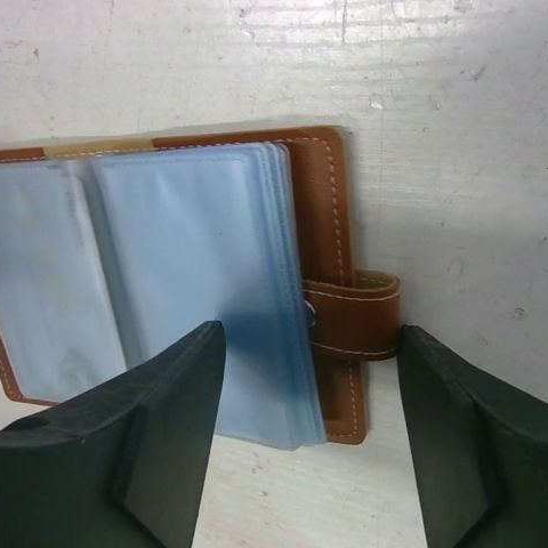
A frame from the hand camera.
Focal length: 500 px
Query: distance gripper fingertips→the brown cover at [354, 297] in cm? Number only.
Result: 2.1
